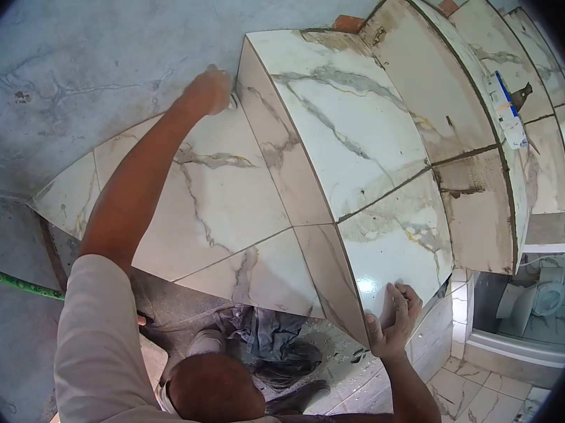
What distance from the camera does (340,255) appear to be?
327 mm

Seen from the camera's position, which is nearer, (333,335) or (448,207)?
(448,207)

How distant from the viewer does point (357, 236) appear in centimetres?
31.5

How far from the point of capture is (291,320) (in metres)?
0.549

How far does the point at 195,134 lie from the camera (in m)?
0.444

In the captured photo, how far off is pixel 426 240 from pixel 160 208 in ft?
1.830

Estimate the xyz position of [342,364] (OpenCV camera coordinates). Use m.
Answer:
(0.232, 0.558, 0.632)

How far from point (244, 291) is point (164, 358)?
1.094 ft

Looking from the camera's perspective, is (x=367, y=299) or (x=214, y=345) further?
(x=214, y=345)

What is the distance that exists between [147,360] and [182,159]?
56.1cm

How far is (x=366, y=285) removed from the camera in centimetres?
31.4

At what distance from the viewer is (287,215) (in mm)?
489

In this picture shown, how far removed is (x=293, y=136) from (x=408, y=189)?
236 mm

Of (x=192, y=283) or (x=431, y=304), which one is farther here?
(x=431, y=304)

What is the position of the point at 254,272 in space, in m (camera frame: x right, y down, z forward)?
(-0.061, 0.134, 0.461)

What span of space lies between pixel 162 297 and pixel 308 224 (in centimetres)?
44.4

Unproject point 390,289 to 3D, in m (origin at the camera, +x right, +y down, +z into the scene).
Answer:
(0.186, 0.132, 0.322)

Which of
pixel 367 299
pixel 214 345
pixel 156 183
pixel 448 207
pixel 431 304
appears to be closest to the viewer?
pixel 156 183

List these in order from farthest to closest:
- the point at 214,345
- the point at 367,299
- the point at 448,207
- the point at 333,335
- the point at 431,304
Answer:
the point at 431,304, the point at 333,335, the point at 214,345, the point at 448,207, the point at 367,299

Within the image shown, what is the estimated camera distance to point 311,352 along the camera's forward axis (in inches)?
21.37

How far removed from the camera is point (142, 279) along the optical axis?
1.594 feet

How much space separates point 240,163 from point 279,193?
110 millimetres

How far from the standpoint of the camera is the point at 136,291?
477mm
